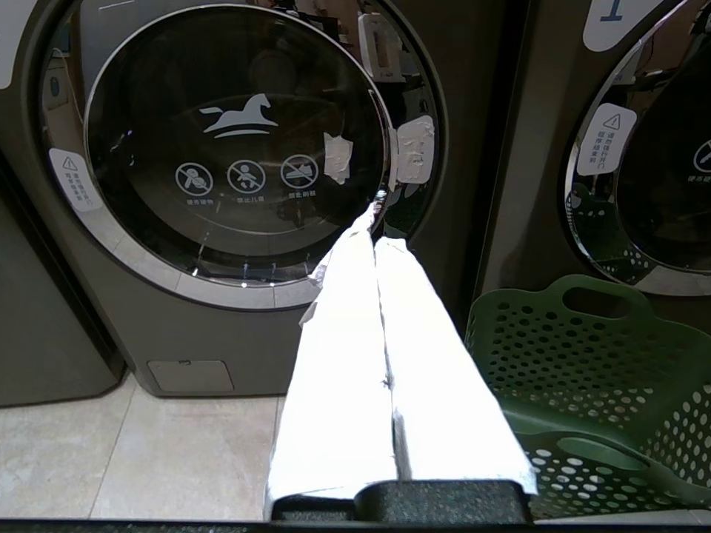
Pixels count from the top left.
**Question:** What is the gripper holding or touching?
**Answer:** The edge of the round machine door.

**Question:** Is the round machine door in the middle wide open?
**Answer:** No, it isn't wide open.

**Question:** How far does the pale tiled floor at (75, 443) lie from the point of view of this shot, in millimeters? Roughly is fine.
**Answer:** 991 millimetres.

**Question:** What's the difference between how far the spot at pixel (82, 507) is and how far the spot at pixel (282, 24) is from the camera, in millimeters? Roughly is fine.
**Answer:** 342 millimetres.

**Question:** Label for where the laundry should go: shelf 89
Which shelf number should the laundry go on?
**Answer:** The laundry should go on shelf 89.

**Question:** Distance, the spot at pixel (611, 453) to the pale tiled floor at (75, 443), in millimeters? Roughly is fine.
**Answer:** 1001 millimetres.

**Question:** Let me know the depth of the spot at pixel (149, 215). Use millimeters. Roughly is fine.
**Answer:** 722 millimetres.

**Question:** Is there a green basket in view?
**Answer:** Yes, a green basket with holes is at the lower right.

